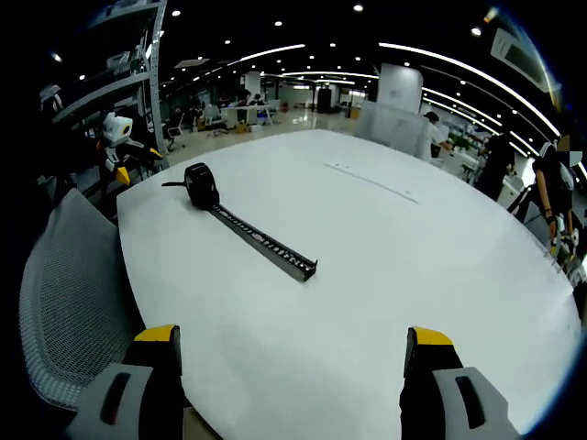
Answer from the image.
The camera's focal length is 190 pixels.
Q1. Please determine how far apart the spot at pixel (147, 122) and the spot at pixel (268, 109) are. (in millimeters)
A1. Somewhere around 4326 mm.

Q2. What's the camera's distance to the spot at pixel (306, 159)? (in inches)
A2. Somewhere near 24.0 in.

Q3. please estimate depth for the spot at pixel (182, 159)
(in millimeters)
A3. 2439 mm, roughly.

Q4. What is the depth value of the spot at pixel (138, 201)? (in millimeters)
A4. I'd say 388 mm.

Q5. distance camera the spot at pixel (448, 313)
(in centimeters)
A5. I'd say 20.2 cm.

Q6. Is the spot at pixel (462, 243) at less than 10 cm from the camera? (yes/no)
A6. no

